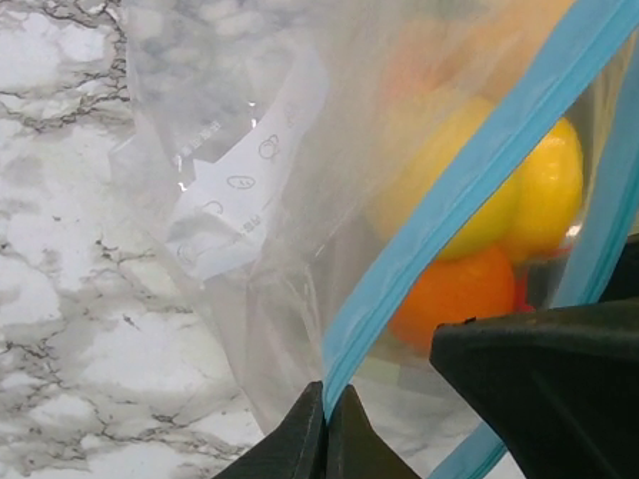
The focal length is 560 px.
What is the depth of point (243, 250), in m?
0.35
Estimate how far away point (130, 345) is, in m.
0.37
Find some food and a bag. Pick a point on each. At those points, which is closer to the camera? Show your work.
Food: pixel (472, 288), depth ~ 27.7 cm
Bag: pixel (358, 159), depth ~ 33.0 cm
Comparison: 27.7 < 33.0
Answer: food
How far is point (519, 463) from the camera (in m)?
0.13
